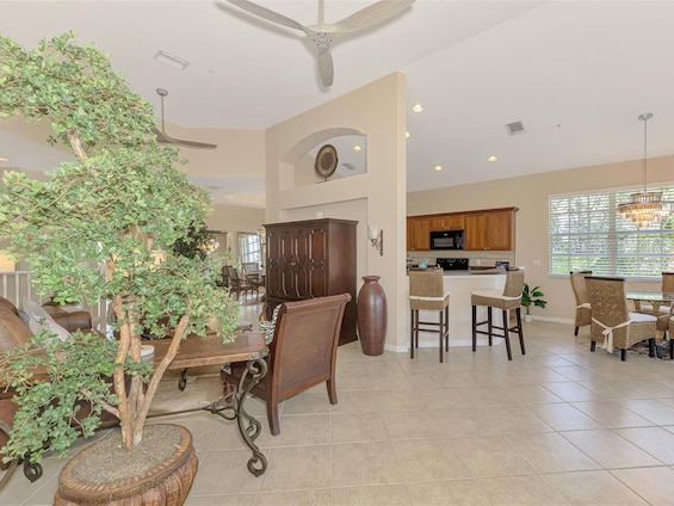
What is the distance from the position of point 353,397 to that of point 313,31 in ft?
10.1

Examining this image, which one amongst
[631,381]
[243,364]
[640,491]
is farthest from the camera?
[631,381]

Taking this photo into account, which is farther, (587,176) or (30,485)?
(587,176)

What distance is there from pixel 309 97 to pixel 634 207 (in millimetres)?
5018

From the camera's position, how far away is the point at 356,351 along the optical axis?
14.1 ft

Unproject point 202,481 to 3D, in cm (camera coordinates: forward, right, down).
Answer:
(189, -79, 135)

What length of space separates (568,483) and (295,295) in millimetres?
3790

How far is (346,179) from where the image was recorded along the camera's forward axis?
190 inches

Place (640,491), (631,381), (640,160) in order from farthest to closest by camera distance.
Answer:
(640,160) → (631,381) → (640,491)

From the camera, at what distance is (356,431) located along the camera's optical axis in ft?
7.69

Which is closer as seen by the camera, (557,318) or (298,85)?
(298,85)

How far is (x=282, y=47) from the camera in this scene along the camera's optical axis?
3.71 metres

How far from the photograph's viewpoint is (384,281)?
4.37m

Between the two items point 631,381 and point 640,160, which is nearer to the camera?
point 631,381

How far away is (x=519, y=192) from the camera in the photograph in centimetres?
650

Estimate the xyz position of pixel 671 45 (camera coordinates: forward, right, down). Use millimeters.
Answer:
(3365, 3816, -2359)

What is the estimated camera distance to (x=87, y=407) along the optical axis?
7.29ft

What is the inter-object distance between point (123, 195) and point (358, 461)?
78.1 inches

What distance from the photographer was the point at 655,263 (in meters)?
5.17

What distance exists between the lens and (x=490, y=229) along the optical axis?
6834 mm

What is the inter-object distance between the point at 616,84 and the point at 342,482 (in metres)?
5.56

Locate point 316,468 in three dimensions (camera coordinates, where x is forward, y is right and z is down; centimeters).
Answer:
(196, -12, 134)

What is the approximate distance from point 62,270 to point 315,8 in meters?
3.32
